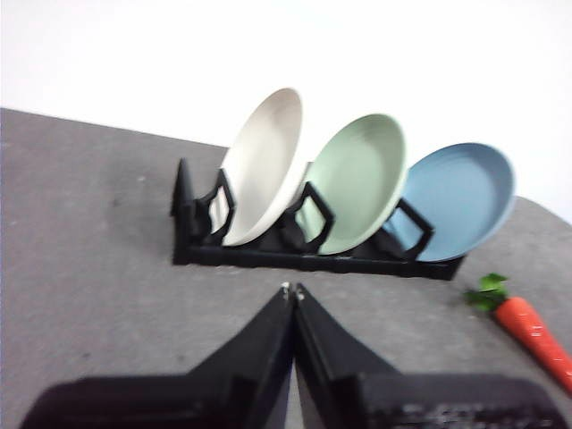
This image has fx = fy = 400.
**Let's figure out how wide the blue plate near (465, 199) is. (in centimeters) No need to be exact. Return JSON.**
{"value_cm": 13}

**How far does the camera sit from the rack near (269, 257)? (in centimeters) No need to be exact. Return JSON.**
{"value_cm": 49}

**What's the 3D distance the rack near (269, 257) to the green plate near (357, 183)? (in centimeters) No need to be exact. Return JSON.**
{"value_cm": 16}

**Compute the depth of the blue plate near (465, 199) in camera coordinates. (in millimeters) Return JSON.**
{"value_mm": 581}

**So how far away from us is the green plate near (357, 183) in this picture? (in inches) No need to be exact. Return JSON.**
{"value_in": 22}

